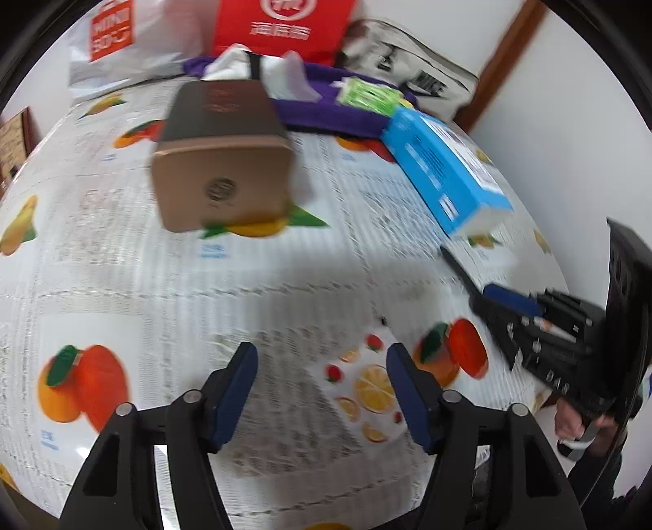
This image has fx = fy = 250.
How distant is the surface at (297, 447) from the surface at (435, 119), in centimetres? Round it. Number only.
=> 36
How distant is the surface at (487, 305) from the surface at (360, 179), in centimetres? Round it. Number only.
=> 16
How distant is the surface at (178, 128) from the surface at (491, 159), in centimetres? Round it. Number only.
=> 81
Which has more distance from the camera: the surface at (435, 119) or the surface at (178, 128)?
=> surface at (435, 119)
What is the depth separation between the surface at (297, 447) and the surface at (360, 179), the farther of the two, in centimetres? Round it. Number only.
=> 12
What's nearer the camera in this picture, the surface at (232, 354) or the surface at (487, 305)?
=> surface at (232, 354)
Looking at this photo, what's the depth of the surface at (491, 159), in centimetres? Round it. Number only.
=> 57
